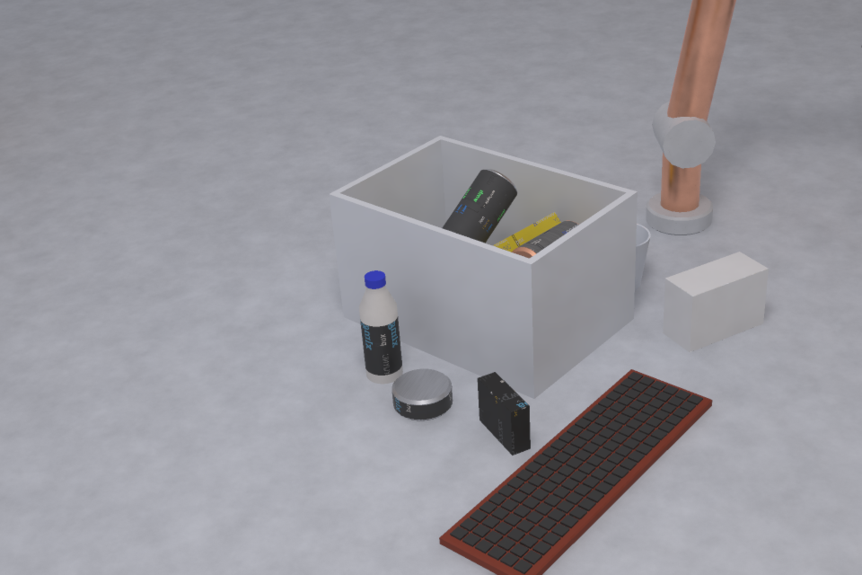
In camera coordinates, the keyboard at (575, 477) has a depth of 1.5 meters.
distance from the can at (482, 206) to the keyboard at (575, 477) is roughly 0.4 meters
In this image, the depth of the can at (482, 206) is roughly 1.7 meters.
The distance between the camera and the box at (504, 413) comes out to 1.6 meters.
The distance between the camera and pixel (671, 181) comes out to 2.0 meters.
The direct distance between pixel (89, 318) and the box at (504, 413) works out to 0.8 meters.
